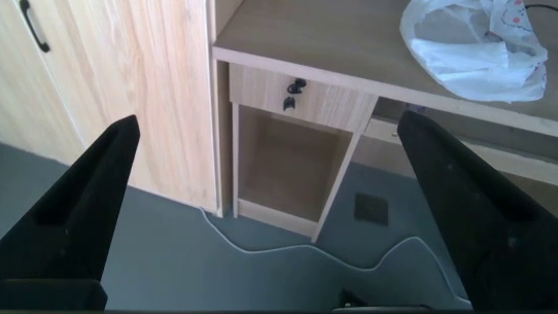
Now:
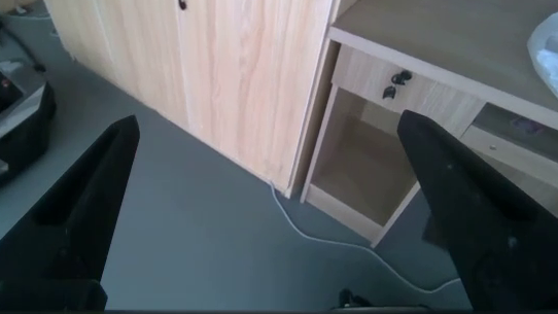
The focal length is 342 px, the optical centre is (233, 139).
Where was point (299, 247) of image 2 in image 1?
[243, 266]
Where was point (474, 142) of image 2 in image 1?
[377, 133]
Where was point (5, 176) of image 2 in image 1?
out of view
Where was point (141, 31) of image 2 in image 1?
[6, 80]
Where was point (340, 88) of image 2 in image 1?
[240, 105]
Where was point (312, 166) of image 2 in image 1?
[235, 182]
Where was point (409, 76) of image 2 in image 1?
[303, 84]
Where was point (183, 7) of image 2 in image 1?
[46, 49]
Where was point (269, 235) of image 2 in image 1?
[210, 262]
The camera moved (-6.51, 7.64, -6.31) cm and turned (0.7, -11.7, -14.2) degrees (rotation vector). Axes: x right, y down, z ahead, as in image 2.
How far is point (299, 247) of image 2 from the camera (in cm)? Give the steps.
Match in image 1: (243, 266)
Lens distortion: small
With the camera's turn undone = (243, 266) rotated by (-0.7, 11.7, 14.2) degrees = (281, 280)
Disparity in y = 280 - 247 = 33 px
Pixels from centre = 280 - 139 = 141 px
Depth = (focal length × move down - pixels from centre × move ahead) / disparity = (342 × 7.64 - 141 × (-6.31)) / 33 = (2612.88 - (-889.71)) / 33 = 3502.59 / 33 = 106.1 cm
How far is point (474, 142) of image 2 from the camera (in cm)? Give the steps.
Match in image 1: (377, 133)
Lens distortion: small
With the camera's turn undone = (377, 133) rotated by (-0.7, 11.7, 14.2) degrees = (464, 186)
Disparity in y = 186 - 142 = 44 px
Pixels from centre = 186 - 139 = 47 px
Depth = (focal length × move down - pixels from centre × move ahead) / disparity = (342 × 7.64 - 47 × (-6.31)) / 44 = (2612.88 - (-296.57)) / 44 = 2909.45 / 44 = 66.1 cm
